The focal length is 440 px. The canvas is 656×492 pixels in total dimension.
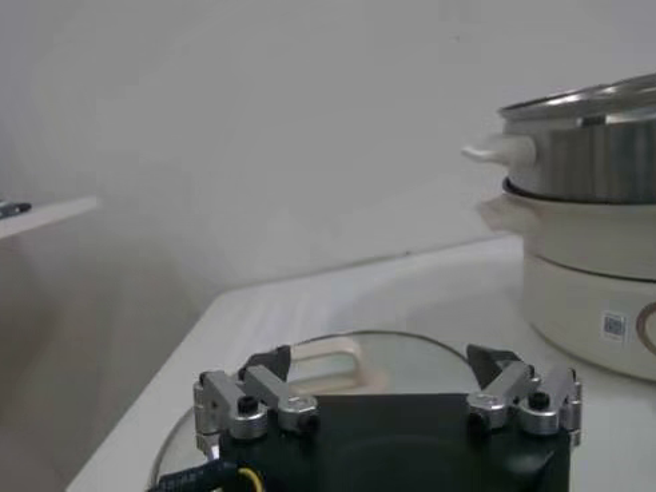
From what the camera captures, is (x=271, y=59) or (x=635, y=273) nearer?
(x=635, y=273)

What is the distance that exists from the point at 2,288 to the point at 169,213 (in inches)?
14.08

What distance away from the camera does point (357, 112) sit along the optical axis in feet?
2.333

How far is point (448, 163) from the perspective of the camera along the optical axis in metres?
0.725

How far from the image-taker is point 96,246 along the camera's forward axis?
0.805 meters

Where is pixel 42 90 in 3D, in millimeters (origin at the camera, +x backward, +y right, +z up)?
(-732, -457, 249)

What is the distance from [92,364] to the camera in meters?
0.879

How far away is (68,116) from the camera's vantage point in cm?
74.1

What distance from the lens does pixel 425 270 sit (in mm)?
682

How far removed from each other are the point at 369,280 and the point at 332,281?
0.068 meters

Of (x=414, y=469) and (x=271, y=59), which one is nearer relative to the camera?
(x=414, y=469)

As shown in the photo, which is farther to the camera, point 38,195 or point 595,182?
point 38,195

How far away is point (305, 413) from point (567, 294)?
294 millimetres

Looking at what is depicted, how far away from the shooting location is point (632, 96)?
0.271 m

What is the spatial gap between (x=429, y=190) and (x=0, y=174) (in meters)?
0.729

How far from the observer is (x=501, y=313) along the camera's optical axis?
0.491 m

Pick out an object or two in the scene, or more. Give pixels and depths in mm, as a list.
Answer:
- lid (366, 368): 365 mm

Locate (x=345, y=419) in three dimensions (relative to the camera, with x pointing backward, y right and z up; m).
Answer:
(-0.151, 0.006, -0.060)
